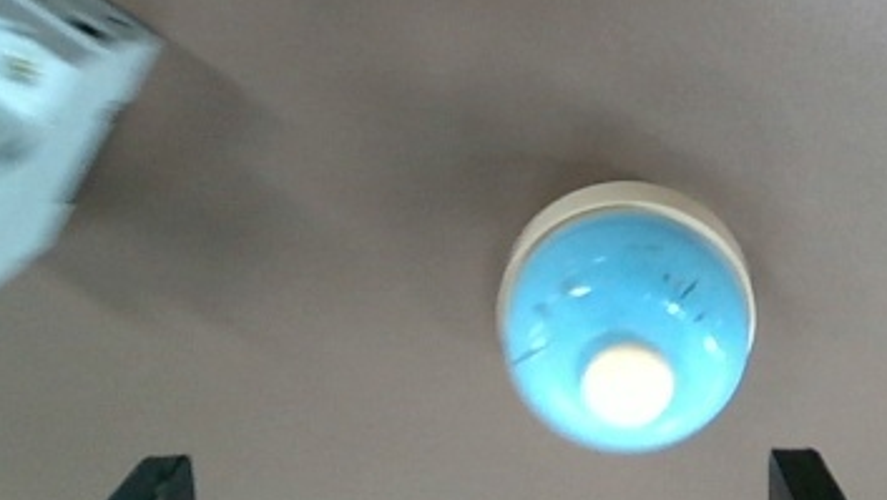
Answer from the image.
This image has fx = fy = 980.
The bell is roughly 0.060 m across.
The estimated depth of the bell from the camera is 0.215 m.
